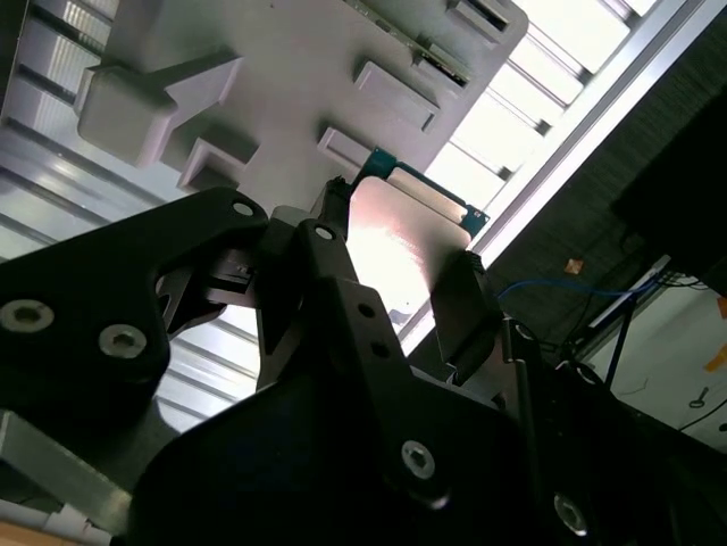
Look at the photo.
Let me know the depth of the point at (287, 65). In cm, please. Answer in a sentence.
The point at (287, 65) lies at roughly 28.3 centimeters from the camera.

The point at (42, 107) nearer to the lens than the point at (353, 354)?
nope

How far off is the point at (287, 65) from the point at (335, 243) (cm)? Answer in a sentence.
The actual distance between the point at (335, 243) and the point at (287, 65) is close to 21.5 centimeters.

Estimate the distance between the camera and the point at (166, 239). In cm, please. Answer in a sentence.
The camera's distance to the point at (166, 239) comes out to 8.8 centimeters.

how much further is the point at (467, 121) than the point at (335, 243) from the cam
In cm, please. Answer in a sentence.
The point at (467, 121) is farther from the camera than the point at (335, 243) by 19.6 centimeters.

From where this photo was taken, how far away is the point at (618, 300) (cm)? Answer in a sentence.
Measured from the camera, the point at (618, 300) is 107.1 centimeters away.

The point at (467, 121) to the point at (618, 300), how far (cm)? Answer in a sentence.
Taking depth into account, the point at (467, 121) and the point at (618, 300) are 95.4 centimeters apart.

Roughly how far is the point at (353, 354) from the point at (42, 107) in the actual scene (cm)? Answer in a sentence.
distance from the point at (353, 354) to the point at (42, 107) is roughly 33.6 centimeters

